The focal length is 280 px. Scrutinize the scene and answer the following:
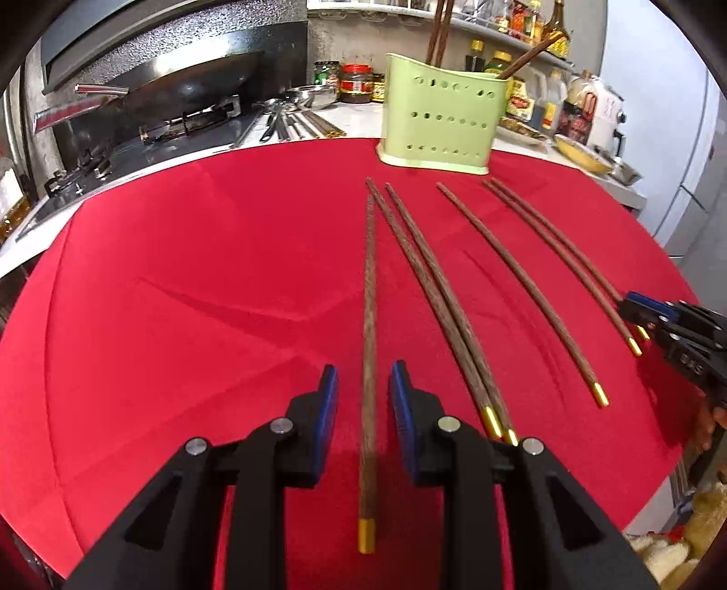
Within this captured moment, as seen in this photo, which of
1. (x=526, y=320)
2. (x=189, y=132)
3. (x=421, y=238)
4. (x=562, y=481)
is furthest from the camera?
(x=189, y=132)

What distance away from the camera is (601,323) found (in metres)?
0.16

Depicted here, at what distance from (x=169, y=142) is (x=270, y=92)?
0.34 m

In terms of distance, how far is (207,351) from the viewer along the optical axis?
0.450 ft

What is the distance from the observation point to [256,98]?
576 mm

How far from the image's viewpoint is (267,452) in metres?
0.06

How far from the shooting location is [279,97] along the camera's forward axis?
1.930ft

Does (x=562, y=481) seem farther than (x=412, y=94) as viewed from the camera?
No

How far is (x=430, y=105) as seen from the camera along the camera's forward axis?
0.24 meters

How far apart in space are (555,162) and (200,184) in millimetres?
625

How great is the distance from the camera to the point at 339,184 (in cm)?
25.8

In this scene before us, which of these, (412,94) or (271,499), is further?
(412,94)

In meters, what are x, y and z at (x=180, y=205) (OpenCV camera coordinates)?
(-0.192, -0.105, 0.236)

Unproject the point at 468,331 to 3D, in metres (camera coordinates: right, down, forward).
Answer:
(0.059, 0.014, 0.150)

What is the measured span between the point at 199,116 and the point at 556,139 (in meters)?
0.85

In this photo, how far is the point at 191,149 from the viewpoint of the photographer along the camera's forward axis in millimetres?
347

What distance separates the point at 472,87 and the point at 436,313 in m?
0.26

